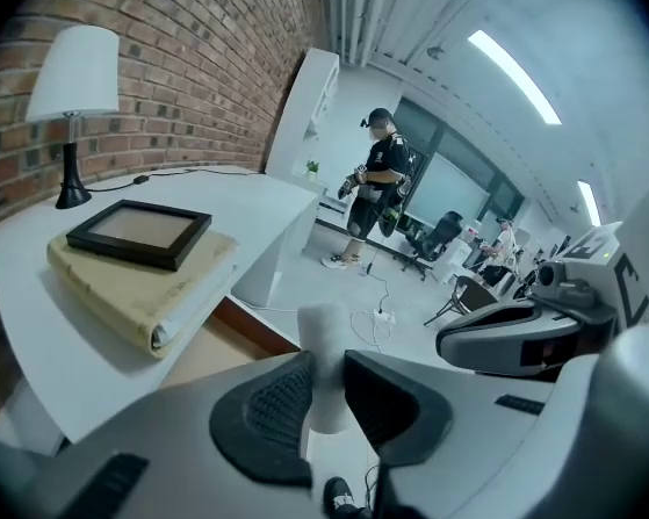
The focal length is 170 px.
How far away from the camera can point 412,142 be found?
2.538 m

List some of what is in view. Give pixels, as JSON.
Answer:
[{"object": "person", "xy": [374, 190]}]

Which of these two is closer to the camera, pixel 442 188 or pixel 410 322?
pixel 410 322

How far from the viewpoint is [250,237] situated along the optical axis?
342mm

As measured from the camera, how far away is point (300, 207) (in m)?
0.681

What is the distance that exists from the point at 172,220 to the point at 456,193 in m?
4.102

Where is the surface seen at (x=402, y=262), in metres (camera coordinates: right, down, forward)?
(1.387, 0.053, 2.982)

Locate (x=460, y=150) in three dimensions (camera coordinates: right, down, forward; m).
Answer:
(2.534, -2.074, 2.532)

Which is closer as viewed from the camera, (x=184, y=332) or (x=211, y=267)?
(x=184, y=332)

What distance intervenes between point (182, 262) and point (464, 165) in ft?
13.845

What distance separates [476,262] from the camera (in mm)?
3599

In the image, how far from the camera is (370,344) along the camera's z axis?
116.9cm

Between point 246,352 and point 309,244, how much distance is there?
1801 mm

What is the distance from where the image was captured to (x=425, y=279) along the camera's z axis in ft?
9.063

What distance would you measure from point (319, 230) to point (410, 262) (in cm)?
163.7

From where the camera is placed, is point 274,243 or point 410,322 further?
point 410,322

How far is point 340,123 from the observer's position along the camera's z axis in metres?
2.188

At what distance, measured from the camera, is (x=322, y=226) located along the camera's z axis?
2890 mm
